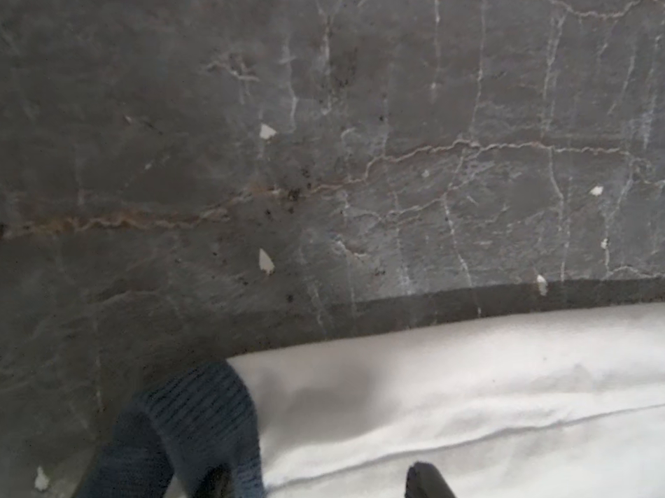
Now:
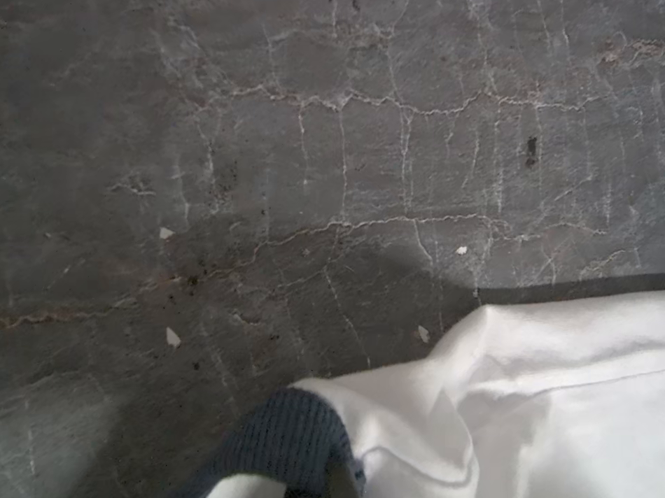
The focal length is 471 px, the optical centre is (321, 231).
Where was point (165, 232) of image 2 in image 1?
[267, 131]
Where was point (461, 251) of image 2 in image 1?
[596, 192]
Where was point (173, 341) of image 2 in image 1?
[266, 266]
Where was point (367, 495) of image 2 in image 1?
moved
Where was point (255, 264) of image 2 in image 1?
[366, 182]
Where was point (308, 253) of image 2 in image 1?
[427, 175]
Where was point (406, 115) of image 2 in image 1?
[558, 13]
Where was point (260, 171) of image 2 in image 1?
[383, 66]
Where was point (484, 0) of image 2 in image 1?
out of view
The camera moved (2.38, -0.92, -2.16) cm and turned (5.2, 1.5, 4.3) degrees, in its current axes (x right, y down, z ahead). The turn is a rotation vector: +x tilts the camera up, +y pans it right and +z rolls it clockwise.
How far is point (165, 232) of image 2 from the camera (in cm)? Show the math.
Same point in image 1: (267, 131)
Lens distortion: small, but non-square pixels can throw off triangulation
Estimated depth ≈ 11.4 cm
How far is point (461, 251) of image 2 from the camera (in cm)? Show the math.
Same point in image 1: (596, 192)
Lens distortion: small
Without the rotation = (596, 192) rotated by (-5.2, -1.5, -4.3) degrees = (576, 215)
Parallax in x = 576 − 461 = 115 px
Pixels from centre = 576 − 321 = 255 px
Depth = (focal length × move right − pixels from centre × move ahead) / parallax = (471 × 2.38 − 255 × (-2.16)) / 115 = (1120.98 − (-550.8)) / 115 = 1671.78 / 115 = 14.5 cm
